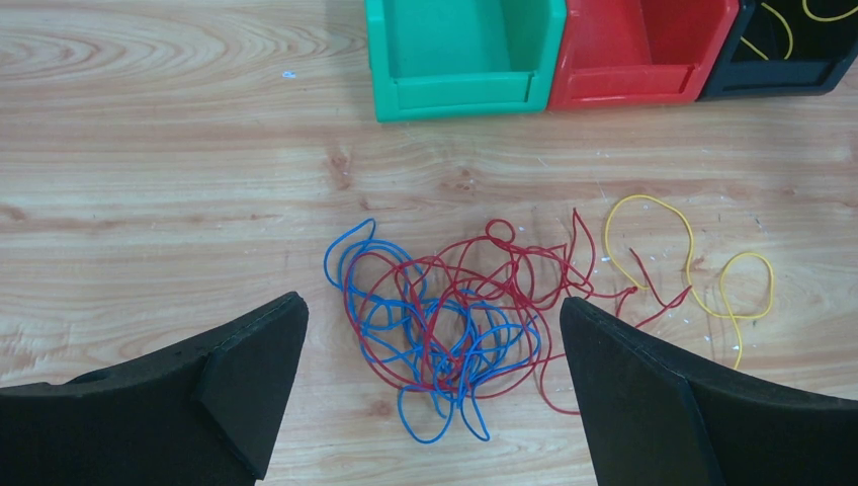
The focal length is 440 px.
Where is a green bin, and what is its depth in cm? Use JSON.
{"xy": [462, 53], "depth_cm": 33.5}
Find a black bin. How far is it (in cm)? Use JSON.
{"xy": [808, 73], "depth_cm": 33.4}
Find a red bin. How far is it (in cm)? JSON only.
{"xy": [641, 46], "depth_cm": 35.6}
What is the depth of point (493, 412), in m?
0.31
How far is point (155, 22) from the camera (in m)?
0.31
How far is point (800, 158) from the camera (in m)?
0.37
